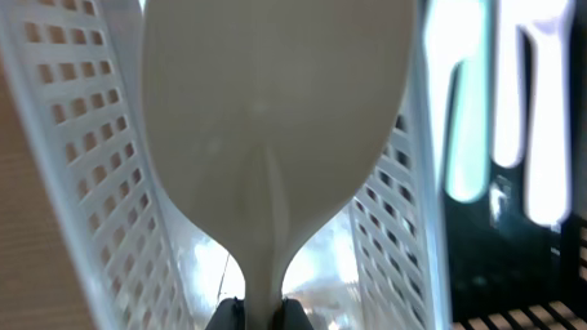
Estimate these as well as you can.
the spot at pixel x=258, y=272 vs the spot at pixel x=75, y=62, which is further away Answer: The spot at pixel x=75, y=62 lies farther out.
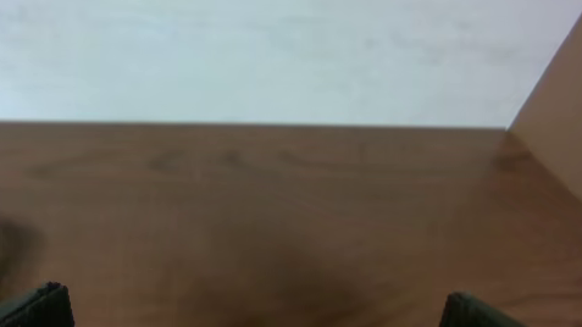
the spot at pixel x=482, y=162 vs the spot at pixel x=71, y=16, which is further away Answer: The spot at pixel x=482, y=162 lies farther out.
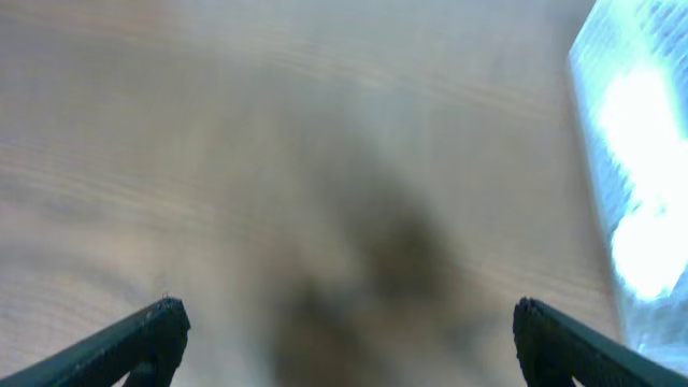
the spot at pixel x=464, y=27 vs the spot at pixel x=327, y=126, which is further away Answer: The spot at pixel x=464, y=27 lies farther out.
